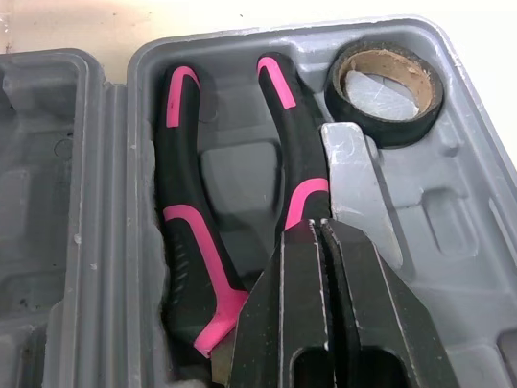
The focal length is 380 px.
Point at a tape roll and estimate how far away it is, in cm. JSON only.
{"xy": [388, 60], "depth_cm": 13.8}
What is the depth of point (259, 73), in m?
0.131
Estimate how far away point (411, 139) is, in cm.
13.0
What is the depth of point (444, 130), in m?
0.130
